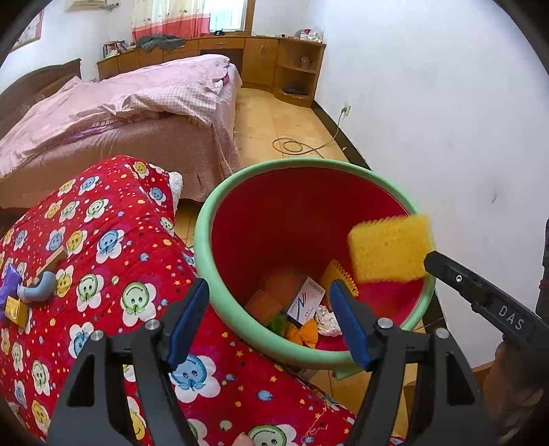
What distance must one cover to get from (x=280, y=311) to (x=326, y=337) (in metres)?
0.097

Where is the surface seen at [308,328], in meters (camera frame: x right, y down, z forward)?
(0.063, 0.176, 0.331)

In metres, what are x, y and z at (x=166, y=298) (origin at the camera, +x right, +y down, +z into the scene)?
(-0.081, 0.056, 0.143)

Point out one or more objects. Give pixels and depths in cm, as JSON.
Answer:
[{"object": "red quilt", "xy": [113, 240], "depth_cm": 16.7}, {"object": "red bin", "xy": [360, 172], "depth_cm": 25.7}, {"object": "printed card", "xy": [305, 302], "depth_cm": 36.1}]

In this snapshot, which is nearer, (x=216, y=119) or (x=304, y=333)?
(x=304, y=333)

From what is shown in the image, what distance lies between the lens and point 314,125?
5.818 feet

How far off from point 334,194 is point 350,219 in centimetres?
4.7

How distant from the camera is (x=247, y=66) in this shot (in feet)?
7.195

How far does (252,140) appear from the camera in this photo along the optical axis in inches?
56.63

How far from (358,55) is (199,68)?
1.116m

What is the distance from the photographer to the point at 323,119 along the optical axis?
1829 millimetres

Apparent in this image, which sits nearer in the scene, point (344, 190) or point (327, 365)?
point (327, 365)

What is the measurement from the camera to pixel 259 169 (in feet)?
0.808

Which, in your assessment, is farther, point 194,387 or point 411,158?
point 411,158

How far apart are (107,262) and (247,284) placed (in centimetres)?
23.3

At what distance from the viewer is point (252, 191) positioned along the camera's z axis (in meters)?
0.250

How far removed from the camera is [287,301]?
0.358 m

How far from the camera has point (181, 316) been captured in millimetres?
77
